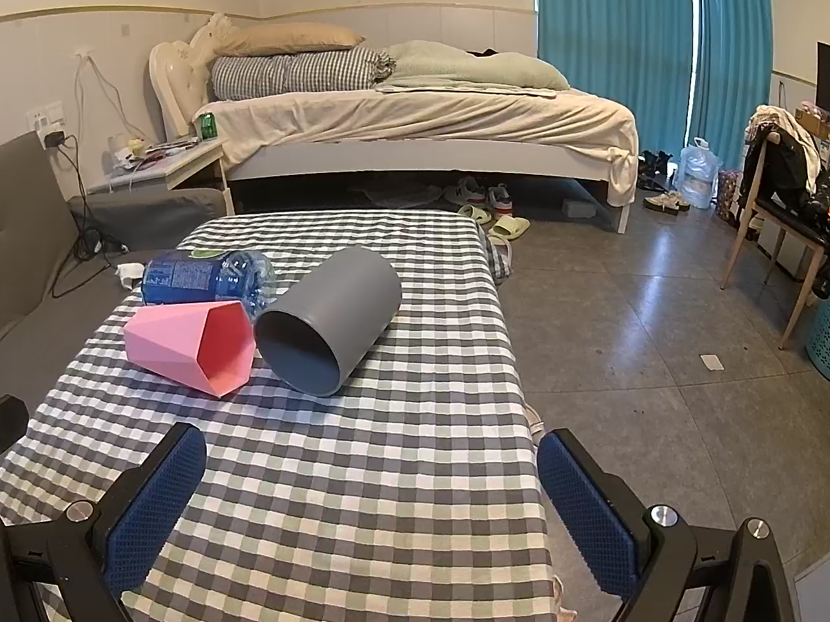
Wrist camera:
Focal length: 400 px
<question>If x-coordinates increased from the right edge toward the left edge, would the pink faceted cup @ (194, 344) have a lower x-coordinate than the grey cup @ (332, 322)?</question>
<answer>no</answer>
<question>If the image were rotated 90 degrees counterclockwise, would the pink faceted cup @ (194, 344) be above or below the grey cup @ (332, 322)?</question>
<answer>below</answer>
